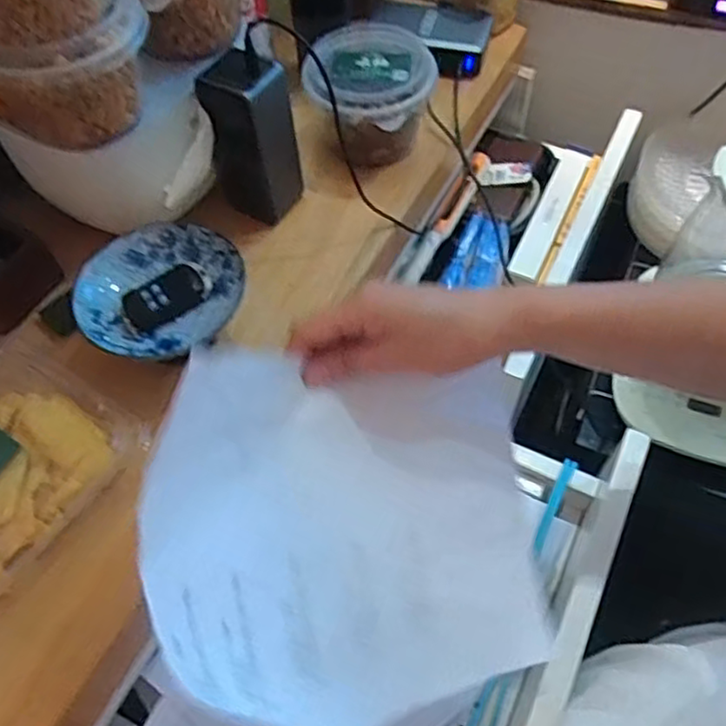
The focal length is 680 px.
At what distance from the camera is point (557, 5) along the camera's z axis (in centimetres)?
72.9

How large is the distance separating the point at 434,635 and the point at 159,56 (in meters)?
0.46

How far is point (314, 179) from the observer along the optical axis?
631 millimetres

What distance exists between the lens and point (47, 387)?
19.01 inches

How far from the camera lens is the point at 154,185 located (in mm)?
549

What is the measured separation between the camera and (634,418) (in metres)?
0.61

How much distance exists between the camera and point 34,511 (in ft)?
1.45

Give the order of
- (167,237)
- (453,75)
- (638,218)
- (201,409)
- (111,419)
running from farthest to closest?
(638,218) > (453,75) > (167,237) > (111,419) > (201,409)

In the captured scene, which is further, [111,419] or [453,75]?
[453,75]

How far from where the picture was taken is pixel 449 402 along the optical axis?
1.419ft

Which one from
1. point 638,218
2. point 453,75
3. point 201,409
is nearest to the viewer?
point 201,409

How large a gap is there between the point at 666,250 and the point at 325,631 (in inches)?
21.97

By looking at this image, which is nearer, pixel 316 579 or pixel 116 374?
pixel 316 579

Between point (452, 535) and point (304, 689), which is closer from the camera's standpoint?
point (304, 689)

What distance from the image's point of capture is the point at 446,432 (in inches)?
16.92

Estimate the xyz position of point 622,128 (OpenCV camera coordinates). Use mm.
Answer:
(280, -253, 726)

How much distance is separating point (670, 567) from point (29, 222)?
2.286 ft

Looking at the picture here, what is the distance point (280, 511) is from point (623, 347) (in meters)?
0.22

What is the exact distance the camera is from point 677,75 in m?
0.73

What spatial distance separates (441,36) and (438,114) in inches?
3.50

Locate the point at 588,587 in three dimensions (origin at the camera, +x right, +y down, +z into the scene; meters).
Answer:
(0.158, 0.157, 0.467)

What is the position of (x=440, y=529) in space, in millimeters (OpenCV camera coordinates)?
(49, 104, 419)

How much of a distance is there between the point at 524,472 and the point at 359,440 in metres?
0.25
